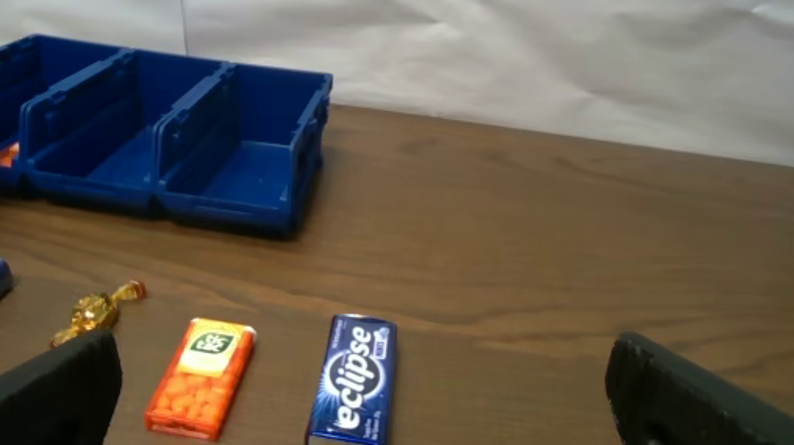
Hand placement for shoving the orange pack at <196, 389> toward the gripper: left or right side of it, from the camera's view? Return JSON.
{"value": "left"}
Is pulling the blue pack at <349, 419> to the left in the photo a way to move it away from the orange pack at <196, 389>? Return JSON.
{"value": "no"}
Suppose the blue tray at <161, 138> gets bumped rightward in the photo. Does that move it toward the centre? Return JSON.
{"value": "yes"}
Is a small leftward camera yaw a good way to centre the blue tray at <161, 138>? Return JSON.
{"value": "yes"}
